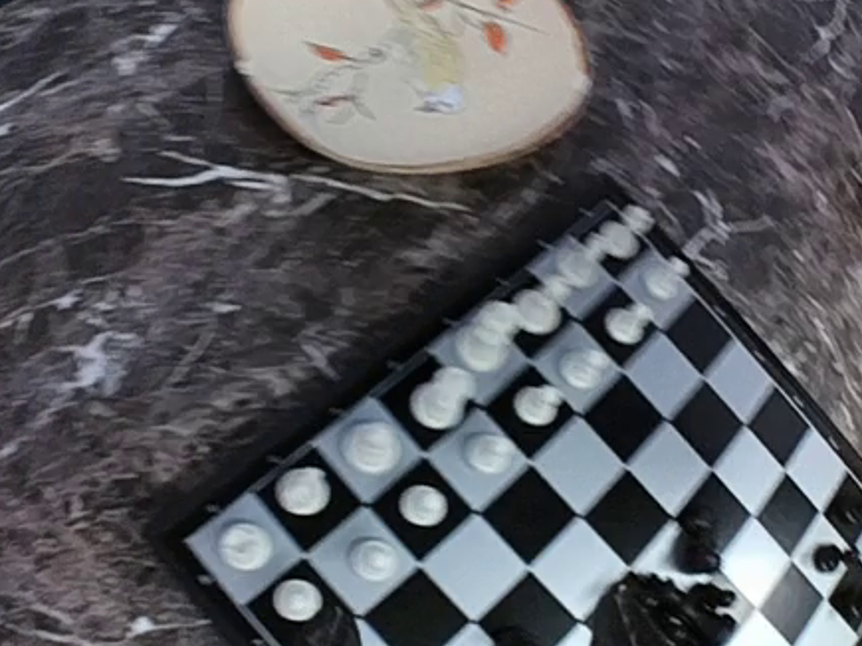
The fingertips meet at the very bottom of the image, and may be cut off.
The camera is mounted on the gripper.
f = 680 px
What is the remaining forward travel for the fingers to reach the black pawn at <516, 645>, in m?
Around 0.098 meters forward.
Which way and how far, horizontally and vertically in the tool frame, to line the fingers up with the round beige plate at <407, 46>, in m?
The in-plane displacement from the gripper axis to the round beige plate at <407, 46> amounts to 0.035 meters left and 0.056 meters up.
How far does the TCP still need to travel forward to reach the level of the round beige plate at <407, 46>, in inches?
It's 12.7 inches.
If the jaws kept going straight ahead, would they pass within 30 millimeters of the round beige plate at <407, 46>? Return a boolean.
false
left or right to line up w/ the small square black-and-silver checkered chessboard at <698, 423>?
Right, no doubt.
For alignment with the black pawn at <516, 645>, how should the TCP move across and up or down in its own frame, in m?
To line the gripper up with the black pawn at <516, 645> in its own frame, it should move 0.018 meters right and 0.142 meters down.
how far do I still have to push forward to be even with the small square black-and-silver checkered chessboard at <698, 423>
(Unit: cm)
The small square black-and-silver checkered chessboard at <698, 423>: 18.7 centimeters.
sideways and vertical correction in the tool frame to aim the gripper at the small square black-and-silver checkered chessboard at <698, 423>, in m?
Aligning the claw with the small square black-and-silver checkered chessboard at <698, 423> in the gripper's frame takes 0.108 meters right and 0.099 meters down.
